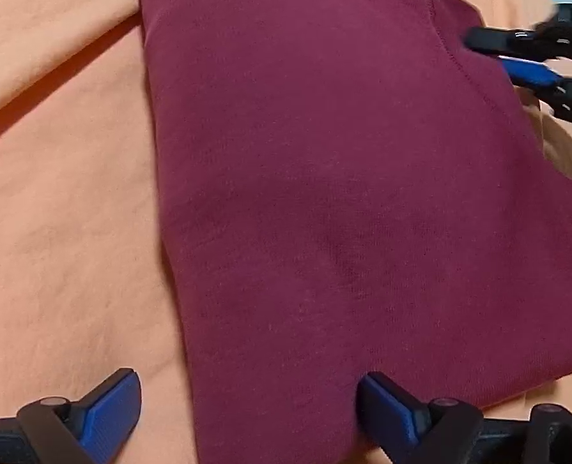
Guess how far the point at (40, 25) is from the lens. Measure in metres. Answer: 0.174 m
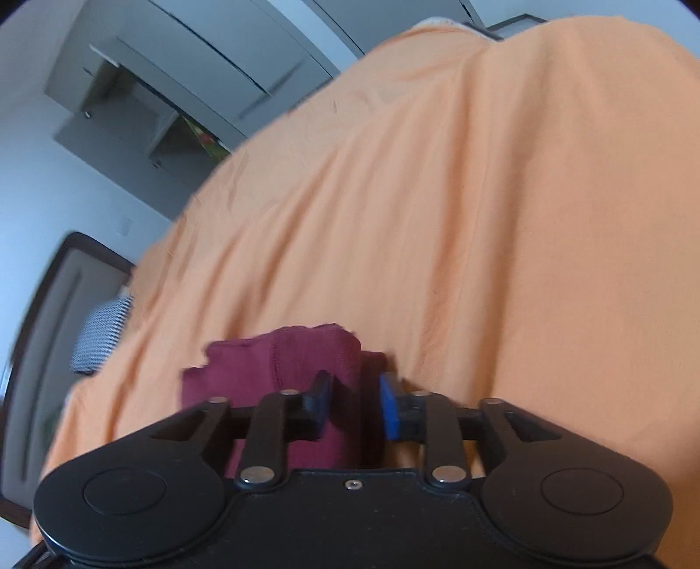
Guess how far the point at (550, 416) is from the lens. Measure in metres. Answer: 0.115 m
